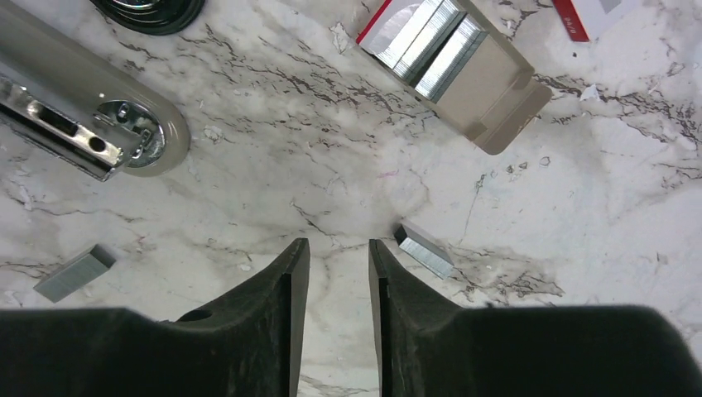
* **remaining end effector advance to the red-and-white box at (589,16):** 72 mm
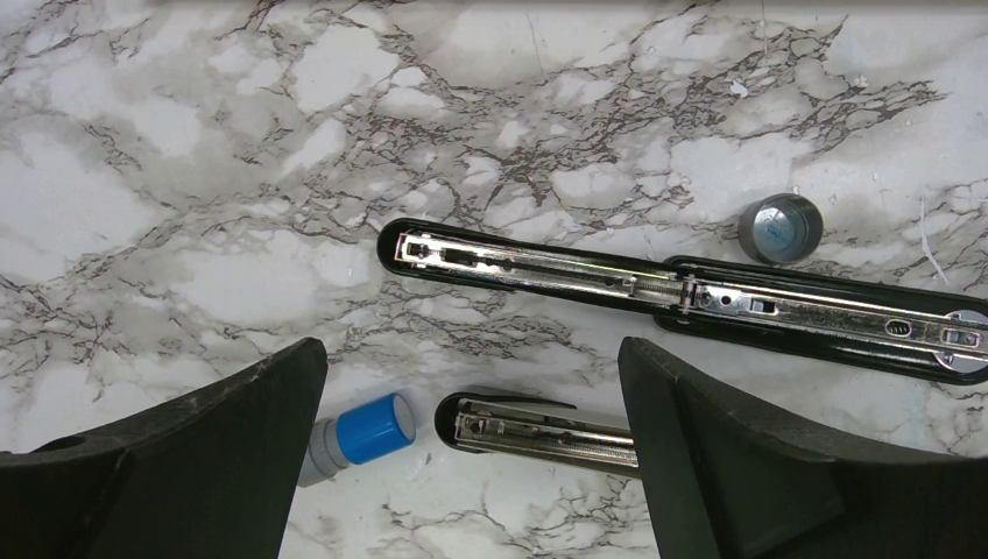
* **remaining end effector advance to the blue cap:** 22 mm
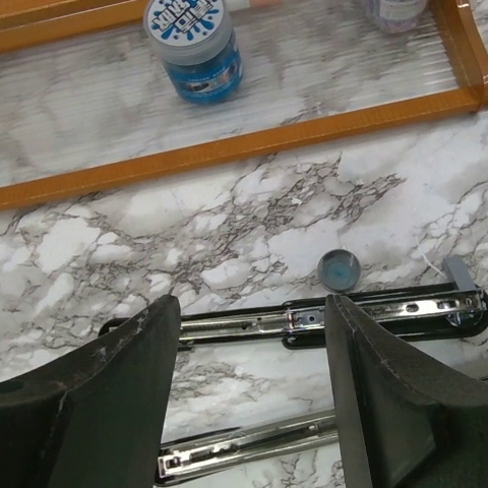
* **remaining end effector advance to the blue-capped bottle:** 253 mm
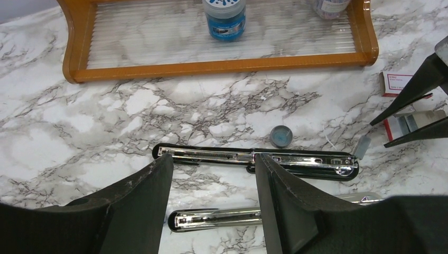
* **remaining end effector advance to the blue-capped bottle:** 254 mm
